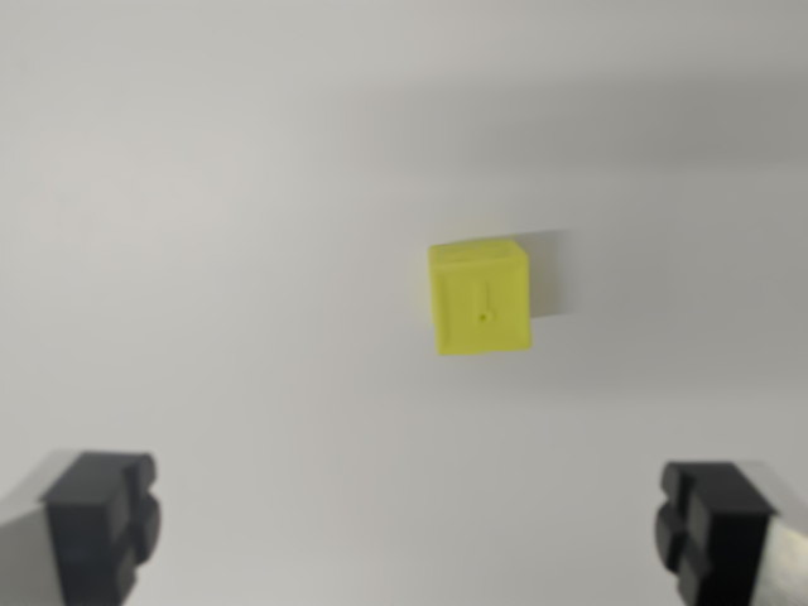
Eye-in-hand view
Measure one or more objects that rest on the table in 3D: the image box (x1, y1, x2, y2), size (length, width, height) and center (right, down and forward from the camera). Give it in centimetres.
1. yellow cube: [429, 240, 532, 355], [5.7, 5.5, 4.9], [4.3, -0.6, 38.0] cm

